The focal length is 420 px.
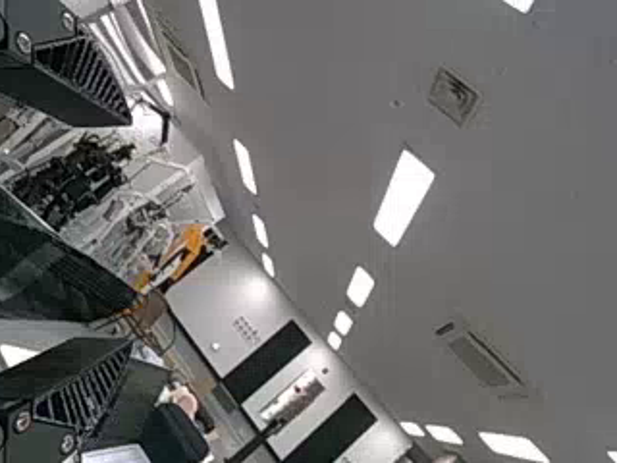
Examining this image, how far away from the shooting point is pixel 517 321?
3.091m

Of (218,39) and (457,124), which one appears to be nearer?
(457,124)

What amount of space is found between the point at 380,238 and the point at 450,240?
965mm

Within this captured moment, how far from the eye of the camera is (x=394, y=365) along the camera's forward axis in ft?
20.979

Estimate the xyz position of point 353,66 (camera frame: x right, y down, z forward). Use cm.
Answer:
(28.6, -106.2, 271.0)

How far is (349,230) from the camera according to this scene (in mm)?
4503

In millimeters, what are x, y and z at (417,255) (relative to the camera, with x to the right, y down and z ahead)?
(925, 207, 3663)

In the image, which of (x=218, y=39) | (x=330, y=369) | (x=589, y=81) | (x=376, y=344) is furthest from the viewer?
(x=330, y=369)

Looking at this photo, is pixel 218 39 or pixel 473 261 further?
pixel 218 39

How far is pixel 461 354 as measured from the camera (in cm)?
419.6

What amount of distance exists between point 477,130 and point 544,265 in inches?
35.80

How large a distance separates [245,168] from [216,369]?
4.524m

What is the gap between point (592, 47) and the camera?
1.546m

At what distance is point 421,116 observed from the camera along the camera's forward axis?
8.231 ft

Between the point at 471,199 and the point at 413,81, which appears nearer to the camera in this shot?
the point at 413,81

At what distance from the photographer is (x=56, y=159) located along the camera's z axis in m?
2.868

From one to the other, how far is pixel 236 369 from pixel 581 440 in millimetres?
6319

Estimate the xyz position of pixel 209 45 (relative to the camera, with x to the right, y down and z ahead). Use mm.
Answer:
(-1065, -1990, 4387)

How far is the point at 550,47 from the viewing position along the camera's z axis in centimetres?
165.6

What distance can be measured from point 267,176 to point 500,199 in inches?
140.57

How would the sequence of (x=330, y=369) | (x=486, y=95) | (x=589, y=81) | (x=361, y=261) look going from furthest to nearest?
(x=330, y=369)
(x=361, y=261)
(x=486, y=95)
(x=589, y=81)

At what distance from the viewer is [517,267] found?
8.848 feet

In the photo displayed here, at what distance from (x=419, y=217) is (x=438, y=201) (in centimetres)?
34.0
